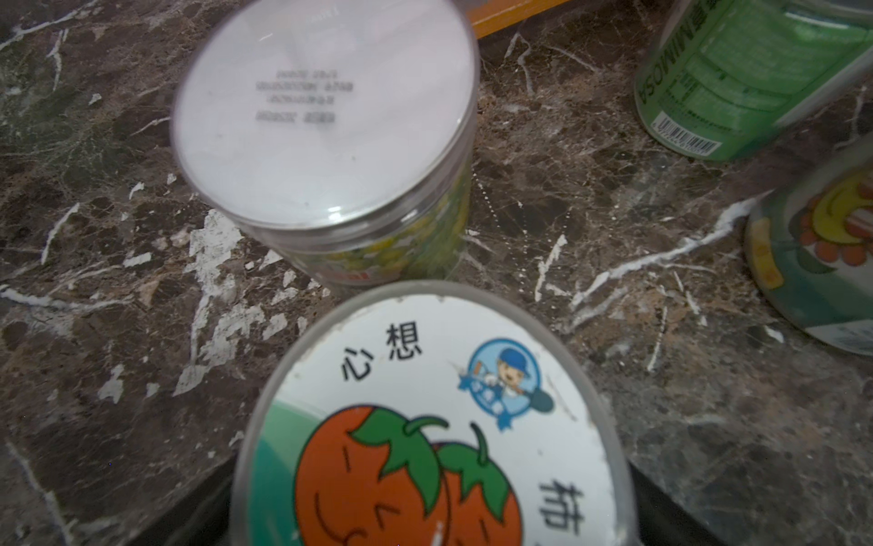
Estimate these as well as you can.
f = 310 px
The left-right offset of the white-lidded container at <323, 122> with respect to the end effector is 2.6 cm to the left.
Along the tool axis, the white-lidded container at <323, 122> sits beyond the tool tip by 2.3 cm.
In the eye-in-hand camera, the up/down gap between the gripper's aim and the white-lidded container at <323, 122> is 8.5 cm up.
